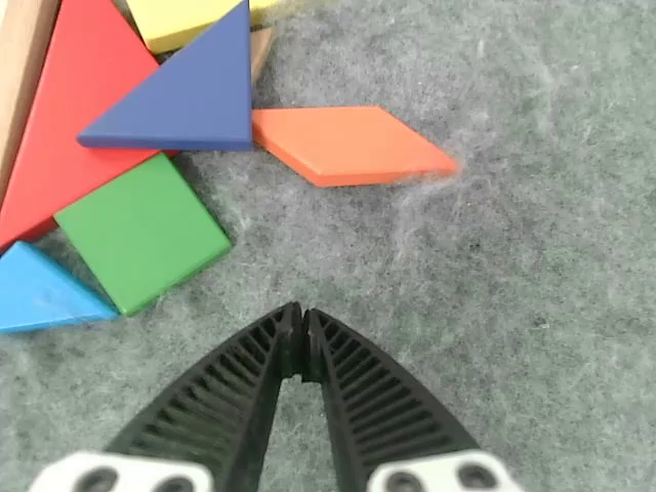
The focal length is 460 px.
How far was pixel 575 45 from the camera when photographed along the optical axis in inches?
6.76

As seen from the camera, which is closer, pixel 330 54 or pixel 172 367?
pixel 172 367

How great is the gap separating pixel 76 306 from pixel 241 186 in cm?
5.8

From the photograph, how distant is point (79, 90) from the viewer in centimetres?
13.6

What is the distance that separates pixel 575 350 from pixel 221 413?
0.12 metres

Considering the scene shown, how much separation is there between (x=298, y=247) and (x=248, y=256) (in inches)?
0.63

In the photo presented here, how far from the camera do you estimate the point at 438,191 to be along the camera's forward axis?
156 millimetres

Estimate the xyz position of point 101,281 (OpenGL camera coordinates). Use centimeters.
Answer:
(-6.4, -1.0, -12.6)

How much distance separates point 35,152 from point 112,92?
0.03 metres

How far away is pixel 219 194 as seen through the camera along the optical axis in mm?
146

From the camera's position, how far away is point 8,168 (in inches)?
5.09

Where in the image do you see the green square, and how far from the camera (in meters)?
(141,231), 0.131 meters

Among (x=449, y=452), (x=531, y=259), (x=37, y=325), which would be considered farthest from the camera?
(x=531, y=259)

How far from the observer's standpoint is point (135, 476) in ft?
0.23

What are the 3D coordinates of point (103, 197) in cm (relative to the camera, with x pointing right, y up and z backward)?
(-6.7, 1.4, -13.1)

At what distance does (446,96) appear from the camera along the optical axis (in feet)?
0.53

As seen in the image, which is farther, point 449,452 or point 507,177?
point 507,177

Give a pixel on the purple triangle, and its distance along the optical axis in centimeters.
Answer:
[185, 94], 13.4 centimeters

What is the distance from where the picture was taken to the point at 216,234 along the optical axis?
0.14 m
